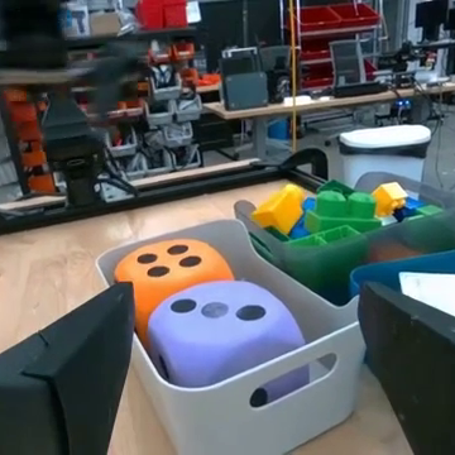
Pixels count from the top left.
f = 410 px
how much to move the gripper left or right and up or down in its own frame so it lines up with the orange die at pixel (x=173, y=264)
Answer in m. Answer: Move the gripper 0.039 m left and 0.078 m down.
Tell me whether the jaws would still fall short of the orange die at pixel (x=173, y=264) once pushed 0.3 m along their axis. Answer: no
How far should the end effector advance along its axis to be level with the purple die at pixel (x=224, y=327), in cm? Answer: 10.2 cm from the fingertips.
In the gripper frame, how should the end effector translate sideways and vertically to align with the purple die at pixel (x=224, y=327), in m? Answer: You'd move 0.003 m left and 0.078 m down.
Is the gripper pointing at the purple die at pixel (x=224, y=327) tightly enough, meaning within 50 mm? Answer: no
